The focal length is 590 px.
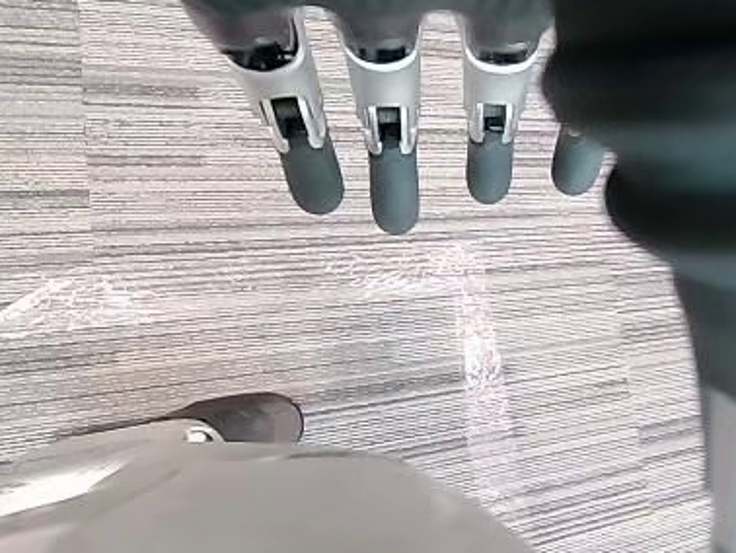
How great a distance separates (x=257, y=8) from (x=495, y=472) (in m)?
0.563

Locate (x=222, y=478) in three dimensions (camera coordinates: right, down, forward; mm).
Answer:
(-47, 66, 199)

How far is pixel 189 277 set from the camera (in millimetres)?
539

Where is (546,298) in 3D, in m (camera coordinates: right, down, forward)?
(0.194, 0.024, 0.618)

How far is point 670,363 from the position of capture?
0.646 metres

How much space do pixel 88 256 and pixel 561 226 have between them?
18.11 inches

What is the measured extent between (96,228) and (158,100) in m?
0.126

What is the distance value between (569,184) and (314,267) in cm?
41.7

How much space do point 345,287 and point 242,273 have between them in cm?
9.4

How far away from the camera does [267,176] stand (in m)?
0.566

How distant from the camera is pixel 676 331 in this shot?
2.150 feet

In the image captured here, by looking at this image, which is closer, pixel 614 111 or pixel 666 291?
pixel 614 111

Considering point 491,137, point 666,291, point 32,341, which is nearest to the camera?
point 491,137

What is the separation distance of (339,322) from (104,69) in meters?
0.297

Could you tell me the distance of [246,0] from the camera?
0.286 feet

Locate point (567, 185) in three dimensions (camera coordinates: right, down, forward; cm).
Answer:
(5.7, -2.6, 16.3)

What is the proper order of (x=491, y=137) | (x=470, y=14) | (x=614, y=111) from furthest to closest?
(x=491, y=137) → (x=470, y=14) → (x=614, y=111)

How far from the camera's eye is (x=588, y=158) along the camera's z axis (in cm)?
14.4

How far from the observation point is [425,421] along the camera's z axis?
0.569 m

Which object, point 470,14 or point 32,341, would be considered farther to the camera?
point 32,341

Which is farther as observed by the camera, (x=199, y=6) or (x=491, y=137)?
(x=491, y=137)

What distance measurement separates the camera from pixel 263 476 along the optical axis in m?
0.198

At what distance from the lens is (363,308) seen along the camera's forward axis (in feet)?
1.867
